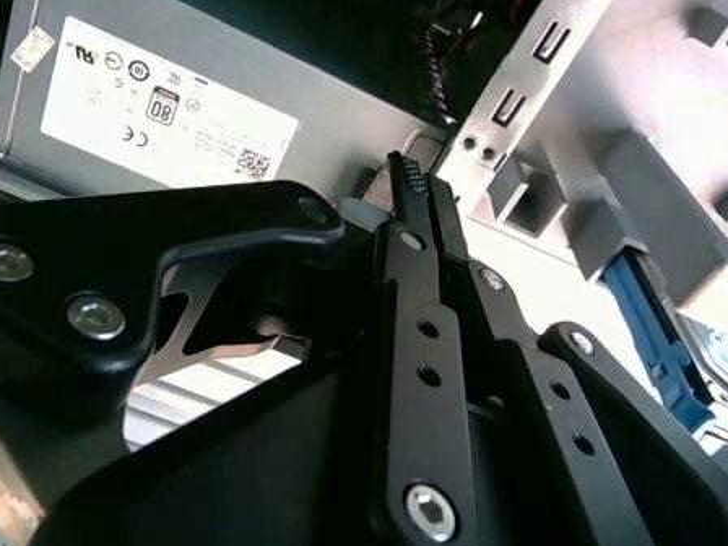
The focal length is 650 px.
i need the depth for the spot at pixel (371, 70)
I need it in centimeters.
21.9 cm.
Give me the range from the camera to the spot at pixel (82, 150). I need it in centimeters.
21.5 cm.
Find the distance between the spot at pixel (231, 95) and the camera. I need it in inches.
8.0 in.
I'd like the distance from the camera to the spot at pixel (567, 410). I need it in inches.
3.5 in.
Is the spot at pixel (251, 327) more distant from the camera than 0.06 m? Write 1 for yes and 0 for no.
1
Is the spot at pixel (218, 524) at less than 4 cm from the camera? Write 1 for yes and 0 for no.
0
